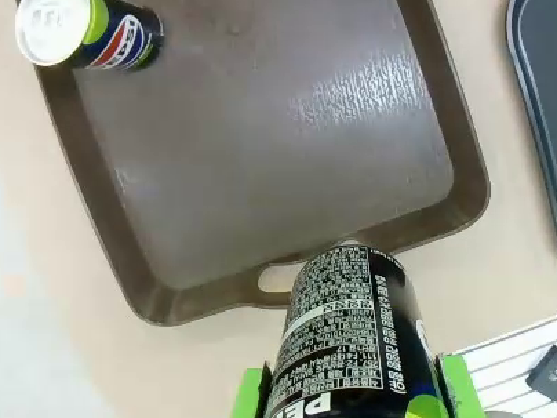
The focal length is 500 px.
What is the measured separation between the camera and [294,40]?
1.127 ft

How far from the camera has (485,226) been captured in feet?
1.184

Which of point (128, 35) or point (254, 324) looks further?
point (254, 324)

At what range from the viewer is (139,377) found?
423mm

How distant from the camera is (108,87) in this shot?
36.5 centimetres

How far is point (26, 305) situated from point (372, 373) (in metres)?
0.405

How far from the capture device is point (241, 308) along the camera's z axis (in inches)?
15.53

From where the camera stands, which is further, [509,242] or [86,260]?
[86,260]

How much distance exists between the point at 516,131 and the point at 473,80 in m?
0.051

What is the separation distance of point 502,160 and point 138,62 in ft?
0.910

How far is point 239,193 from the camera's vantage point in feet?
1.220

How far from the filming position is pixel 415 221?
357 millimetres

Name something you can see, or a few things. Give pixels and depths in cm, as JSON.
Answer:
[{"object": "can", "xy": [349, 369], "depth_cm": 11.5}]

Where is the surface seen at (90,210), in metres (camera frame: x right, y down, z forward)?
(-0.143, 0.000, 0.362)

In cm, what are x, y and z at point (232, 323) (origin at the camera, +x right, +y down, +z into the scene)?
(-3.9, 9.2, 39.8)

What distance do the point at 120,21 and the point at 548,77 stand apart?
30.0cm

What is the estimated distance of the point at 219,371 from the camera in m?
0.411

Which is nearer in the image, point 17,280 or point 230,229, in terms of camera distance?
point 230,229
